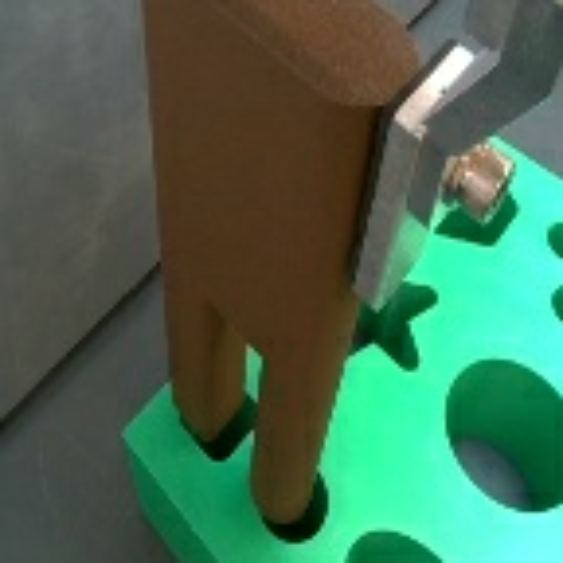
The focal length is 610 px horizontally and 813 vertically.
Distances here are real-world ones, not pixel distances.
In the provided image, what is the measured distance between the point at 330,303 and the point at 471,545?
4.84 inches

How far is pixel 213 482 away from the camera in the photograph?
0.238 meters

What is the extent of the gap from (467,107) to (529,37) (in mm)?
13

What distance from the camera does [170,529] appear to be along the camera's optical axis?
255mm

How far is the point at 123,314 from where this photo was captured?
0.342m

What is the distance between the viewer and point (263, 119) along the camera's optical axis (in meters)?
0.127

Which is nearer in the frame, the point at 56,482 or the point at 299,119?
the point at 299,119

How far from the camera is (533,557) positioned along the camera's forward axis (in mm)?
230

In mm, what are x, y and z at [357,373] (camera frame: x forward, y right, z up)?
(267, 32, -30)

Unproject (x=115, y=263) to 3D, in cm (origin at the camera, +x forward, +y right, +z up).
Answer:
(33.2, -9.2, 0.7)

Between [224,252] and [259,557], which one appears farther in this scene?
[259,557]

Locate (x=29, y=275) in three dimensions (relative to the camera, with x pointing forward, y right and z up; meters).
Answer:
(0.298, -0.127, 0.002)

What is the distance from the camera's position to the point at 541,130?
0.435m

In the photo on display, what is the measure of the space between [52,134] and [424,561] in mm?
231

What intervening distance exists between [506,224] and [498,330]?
0.072 m

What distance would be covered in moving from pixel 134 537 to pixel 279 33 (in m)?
0.213

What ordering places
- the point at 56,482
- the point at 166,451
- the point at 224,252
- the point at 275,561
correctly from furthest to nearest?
the point at 56,482
the point at 166,451
the point at 275,561
the point at 224,252

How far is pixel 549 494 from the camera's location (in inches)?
10.99

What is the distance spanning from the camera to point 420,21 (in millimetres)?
502

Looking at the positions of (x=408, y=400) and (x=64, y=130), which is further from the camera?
(x=64, y=130)

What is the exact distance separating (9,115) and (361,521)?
21.8cm

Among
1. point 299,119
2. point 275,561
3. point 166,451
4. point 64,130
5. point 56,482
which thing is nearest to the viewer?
point 299,119

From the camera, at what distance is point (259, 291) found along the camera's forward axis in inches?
6.32
